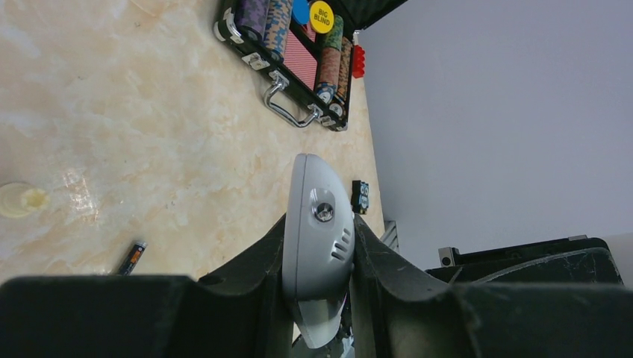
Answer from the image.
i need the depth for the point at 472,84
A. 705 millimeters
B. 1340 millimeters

A

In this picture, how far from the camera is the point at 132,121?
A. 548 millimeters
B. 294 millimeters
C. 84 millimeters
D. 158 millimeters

B

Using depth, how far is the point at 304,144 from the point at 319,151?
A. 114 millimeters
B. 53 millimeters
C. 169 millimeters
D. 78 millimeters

B

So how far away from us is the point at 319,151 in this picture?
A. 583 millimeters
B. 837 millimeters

A

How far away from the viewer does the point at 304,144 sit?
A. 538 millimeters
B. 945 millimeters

A

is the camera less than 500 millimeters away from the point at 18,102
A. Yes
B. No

A

